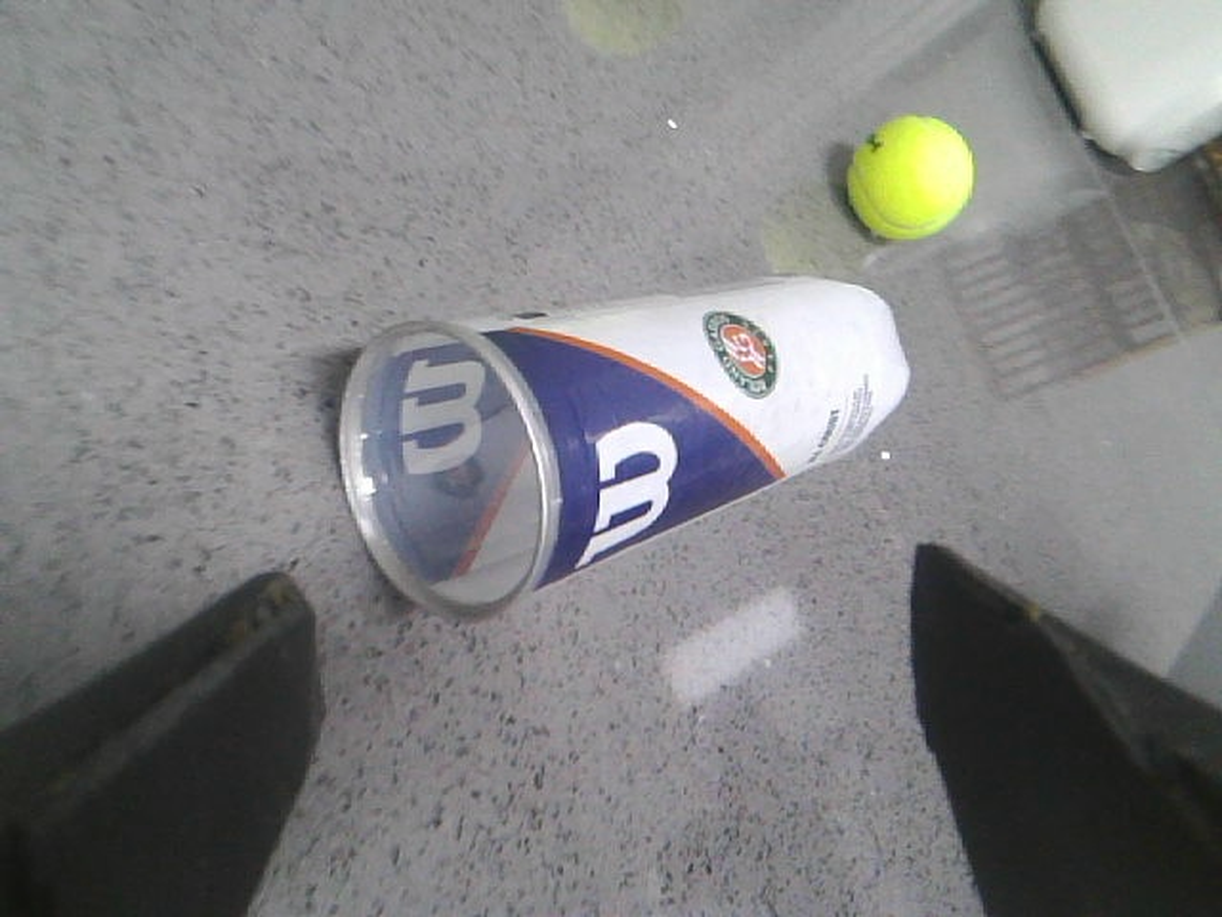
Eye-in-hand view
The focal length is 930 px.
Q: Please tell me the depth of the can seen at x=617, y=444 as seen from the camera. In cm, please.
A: 22.2
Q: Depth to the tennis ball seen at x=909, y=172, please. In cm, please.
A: 49.4
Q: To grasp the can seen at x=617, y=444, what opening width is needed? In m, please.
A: 0.065
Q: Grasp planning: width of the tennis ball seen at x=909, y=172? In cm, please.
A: 6.4
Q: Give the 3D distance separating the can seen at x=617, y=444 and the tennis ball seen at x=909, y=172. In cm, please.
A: 34.0
